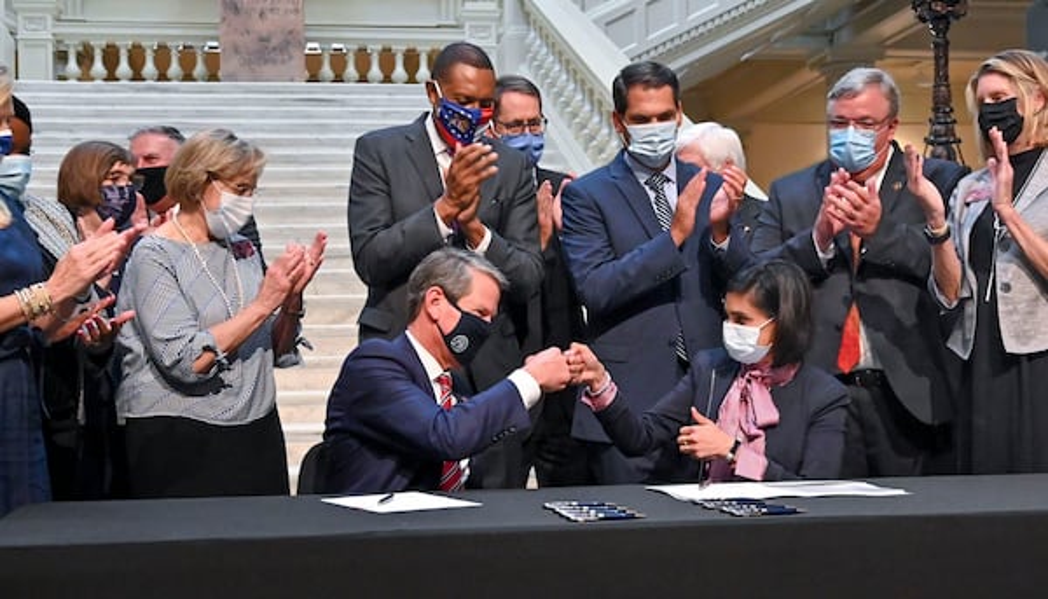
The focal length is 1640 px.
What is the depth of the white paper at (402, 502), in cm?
326.0
